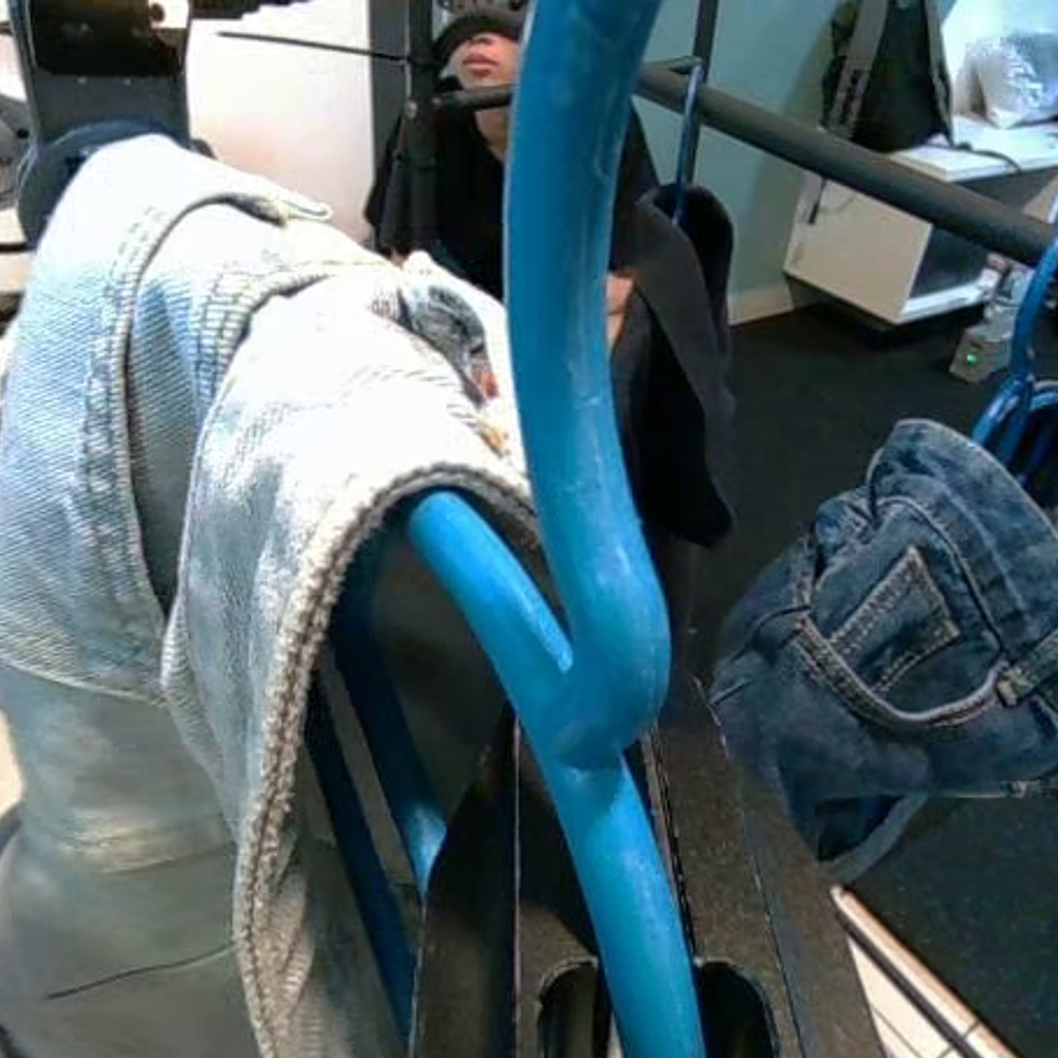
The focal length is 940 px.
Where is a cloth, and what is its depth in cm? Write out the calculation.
Location: (935, 645)
Edge pixels: (871, 465), (1006, 794)
Span in pixels = sqrt((1006 - 871)^2 + (794 - 465)^2) = 356 px
Physical span: about 15.6 cm
Distance from the camera = focal length * physical span / span in pixels = 940 * 15.6 / 356 = 41.2 cm
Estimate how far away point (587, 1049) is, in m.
0.067
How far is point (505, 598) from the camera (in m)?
0.075
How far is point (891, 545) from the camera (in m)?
0.393
